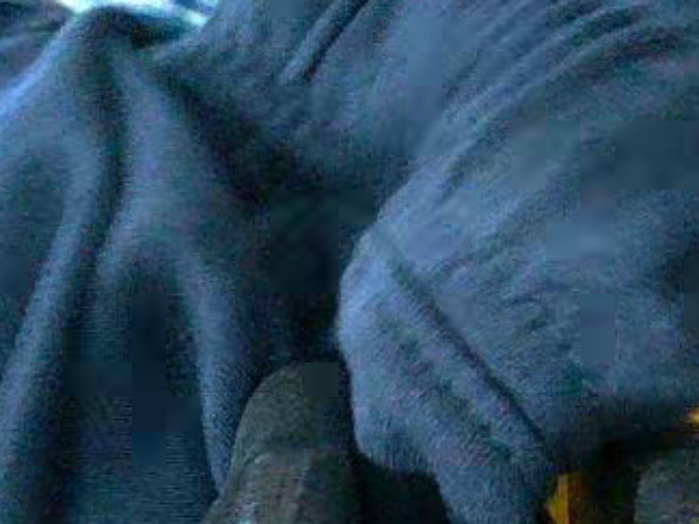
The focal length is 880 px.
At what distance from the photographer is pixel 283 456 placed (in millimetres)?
72

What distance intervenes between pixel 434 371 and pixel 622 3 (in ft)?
0.15

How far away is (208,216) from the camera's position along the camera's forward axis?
109 millimetres

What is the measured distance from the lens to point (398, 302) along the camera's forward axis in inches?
3.04

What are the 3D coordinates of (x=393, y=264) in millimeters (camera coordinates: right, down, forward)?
(4, 0, 80)

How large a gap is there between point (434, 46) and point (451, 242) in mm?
38

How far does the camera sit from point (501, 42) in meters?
0.10

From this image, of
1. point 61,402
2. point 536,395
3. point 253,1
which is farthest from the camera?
point 253,1

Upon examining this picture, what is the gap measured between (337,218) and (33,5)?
98mm

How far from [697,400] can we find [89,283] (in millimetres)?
70

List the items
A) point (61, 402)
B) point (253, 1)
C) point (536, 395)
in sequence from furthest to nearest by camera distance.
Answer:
point (253, 1) > point (61, 402) > point (536, 395)

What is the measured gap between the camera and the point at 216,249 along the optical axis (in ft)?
0.35

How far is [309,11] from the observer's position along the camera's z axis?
0.417 ft

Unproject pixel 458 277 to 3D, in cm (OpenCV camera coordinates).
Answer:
(0.9, 0.1, 7.5)

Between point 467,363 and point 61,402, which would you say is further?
point 61,402

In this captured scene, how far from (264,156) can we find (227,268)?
2.5 cm

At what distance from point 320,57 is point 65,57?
0.129 feet

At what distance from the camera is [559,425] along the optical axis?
0.07 meters

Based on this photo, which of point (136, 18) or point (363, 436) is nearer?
point (363, 436)

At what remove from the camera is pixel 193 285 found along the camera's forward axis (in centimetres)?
10.3

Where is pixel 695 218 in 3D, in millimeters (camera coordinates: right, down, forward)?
(29, -4, 71)

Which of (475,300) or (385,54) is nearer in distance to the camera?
(475,300)

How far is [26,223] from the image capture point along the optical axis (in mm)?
115
